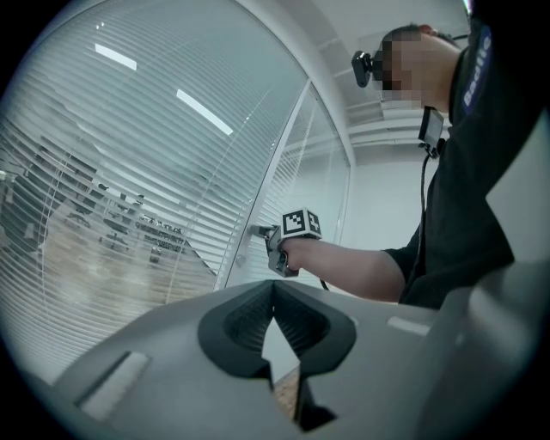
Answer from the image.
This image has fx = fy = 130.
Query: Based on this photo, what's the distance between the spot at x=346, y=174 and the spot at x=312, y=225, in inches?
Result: approximately 40 in
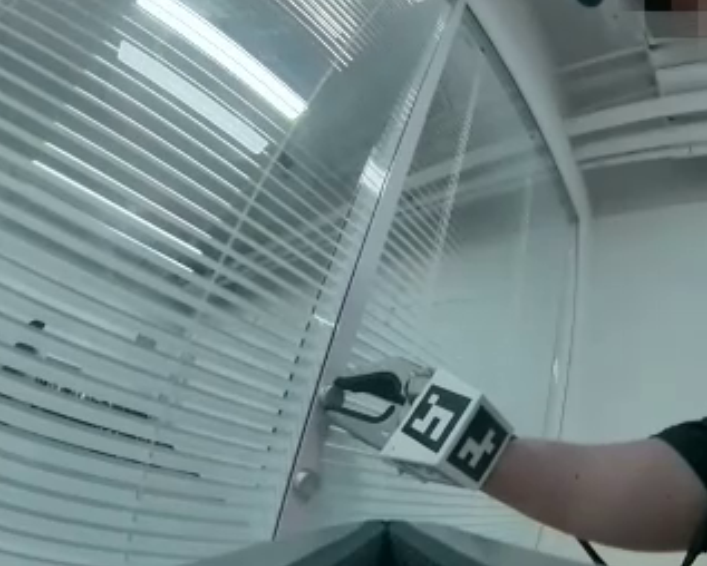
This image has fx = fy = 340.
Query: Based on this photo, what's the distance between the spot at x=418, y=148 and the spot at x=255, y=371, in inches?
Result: approximately 16 in
